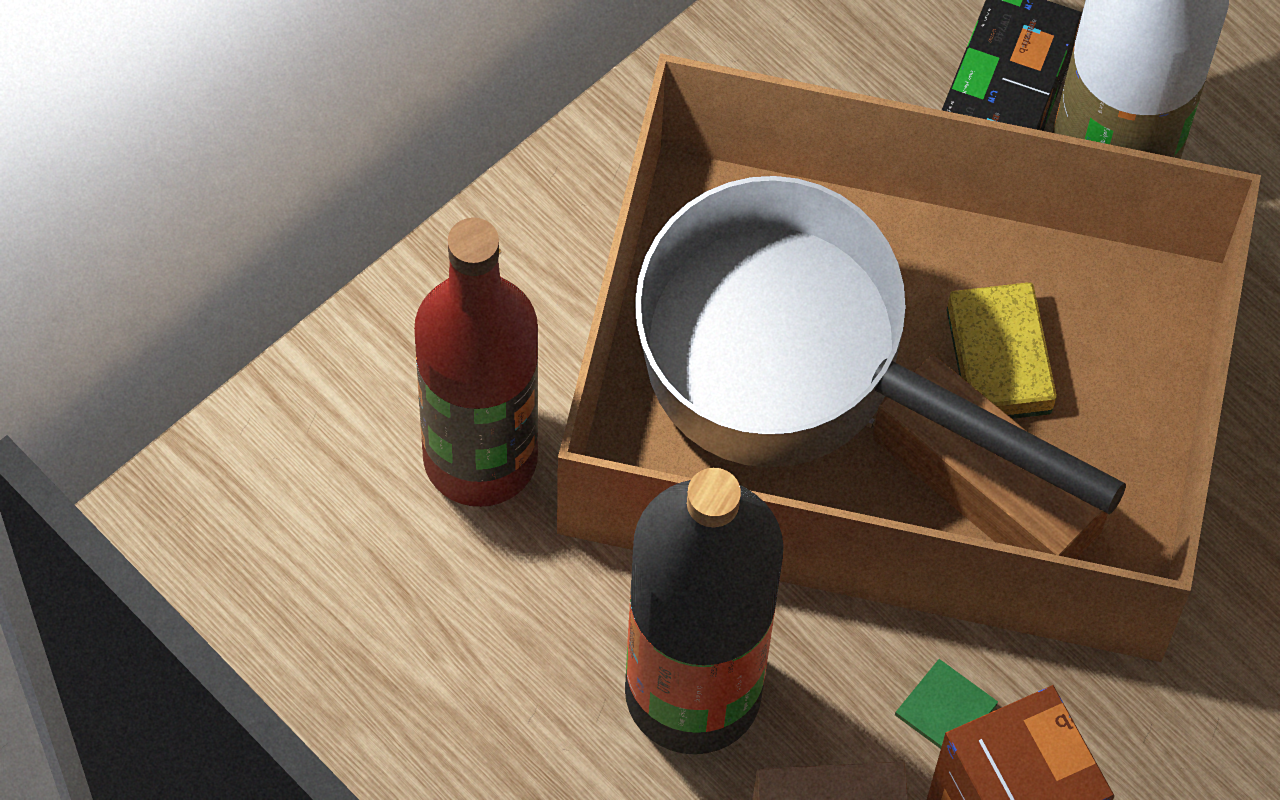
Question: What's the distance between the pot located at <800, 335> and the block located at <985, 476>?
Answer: Somewhere around 0.15 m.

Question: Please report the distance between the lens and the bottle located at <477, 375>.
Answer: Close to 2.28 m.

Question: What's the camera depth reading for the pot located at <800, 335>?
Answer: It's roughly 2.45 m from the lens.

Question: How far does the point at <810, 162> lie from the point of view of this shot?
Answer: Looks like 2.54 m.

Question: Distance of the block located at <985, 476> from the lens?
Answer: I'd estimate 2.41 m.

